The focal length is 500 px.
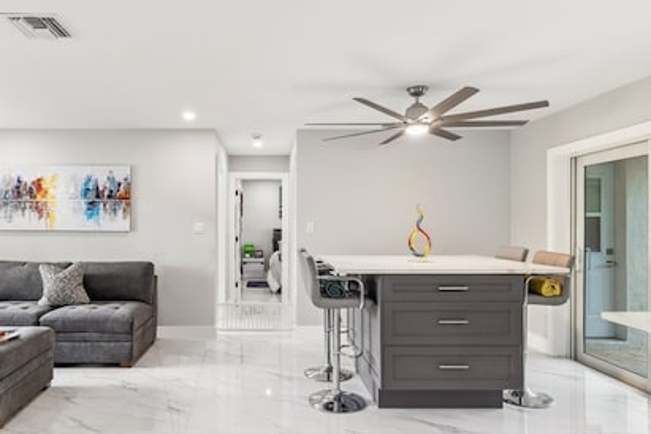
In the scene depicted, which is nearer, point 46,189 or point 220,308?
point 46,189

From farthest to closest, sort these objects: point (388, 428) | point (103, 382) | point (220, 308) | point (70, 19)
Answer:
point (220, 308)
point (103, 382)
point (388, 428)
point (70, 19)

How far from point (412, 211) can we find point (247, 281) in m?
5.24

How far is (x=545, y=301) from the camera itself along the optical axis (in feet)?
12.2

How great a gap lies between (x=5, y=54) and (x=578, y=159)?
4804mm

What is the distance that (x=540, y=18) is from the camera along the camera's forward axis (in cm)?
277

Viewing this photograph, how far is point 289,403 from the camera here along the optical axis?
3.46m

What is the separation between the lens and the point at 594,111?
454 cm

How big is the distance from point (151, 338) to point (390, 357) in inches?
104

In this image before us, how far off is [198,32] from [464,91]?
5.19 feet

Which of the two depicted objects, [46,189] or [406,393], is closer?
[406,393]

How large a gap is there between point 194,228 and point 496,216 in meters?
3.38

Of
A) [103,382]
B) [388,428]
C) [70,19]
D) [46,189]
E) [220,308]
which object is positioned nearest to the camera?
[70,19]

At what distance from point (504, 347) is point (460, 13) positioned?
6.96ft

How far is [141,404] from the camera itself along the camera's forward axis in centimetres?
330

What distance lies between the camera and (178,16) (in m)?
2.55

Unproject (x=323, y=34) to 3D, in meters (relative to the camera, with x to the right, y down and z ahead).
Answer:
(-0.02, -1.03, 2.87)

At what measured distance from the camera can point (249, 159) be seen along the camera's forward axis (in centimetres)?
779

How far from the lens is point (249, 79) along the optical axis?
3727 millimetres

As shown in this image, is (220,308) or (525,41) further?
(220,308)

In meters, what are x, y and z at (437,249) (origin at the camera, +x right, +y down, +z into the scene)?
(1.22, 0.36, 5.81)

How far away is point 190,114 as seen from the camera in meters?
4.79

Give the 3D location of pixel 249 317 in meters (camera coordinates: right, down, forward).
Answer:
(-1.01, 1.31, 6.47)
